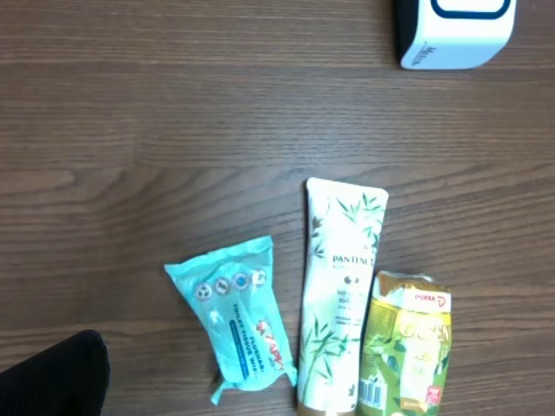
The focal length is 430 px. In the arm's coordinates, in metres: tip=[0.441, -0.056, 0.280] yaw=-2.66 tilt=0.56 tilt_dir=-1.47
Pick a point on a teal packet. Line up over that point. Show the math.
Teal packet: pixel (223, 280)
Where the gripper would land: (251, 262)
Error right in the image ≈ -0.022 m
Error up in the image ≈ -0.013 m
Image right, in the arm's axes = (cos(yaw), sin(yaw)) = (cos(-2.66), sin(-2.66)) = (-0.886, -0.463)
Image up, in the arm's axes = (-sin(yaw), cos(yaw)) = (0.463, -0.886)
Move = error right × image right + error up × image up = -0.022 × (-0.886, -0.463) + (-0.013) × (0.463, -0.886) = (0.013, 0.022) m
Goal = tip + move = (0.441, -0.056) + (0.013, 0.022) = (0.454, -0.034) m
Distance to move = √(0.013² + 0.022²) = 0.026 m
Lined up to begin with (within 0.02 m)? 0.026 ≥ 0.02, so no
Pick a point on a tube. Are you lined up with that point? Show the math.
Tube: pixel (344, 206)
Where the gripper would land: (251, 262)
Error right in the image ≈ 0.079 m
Error up in the image ≈ 0.048 m
Image right, in the arm's axes = (cos(yaw), sin(yaw)) = (cos(-2.66), sin(-2.66)) = (-0.886, -0.463)
Image up, in the arm's axes = (-sin(yaw), cos(yaw)) = (0.463, -0.886)
Move = error right × image right + error up × image up = 0.079 × (-0.886, -0.463) + 0.048 × (0.463, -0.886) = (-0.048, -0.079) m
Goal = tip + move = (0.441, -0.056) + (-0.048, -0.079) = (0.393, -0.135) m
Distance to move = √((-0.048)² + (-0.079)²) = 0.092 m
Lined up (within 0.02 m)? 0.092 ≥ 0.02, so no
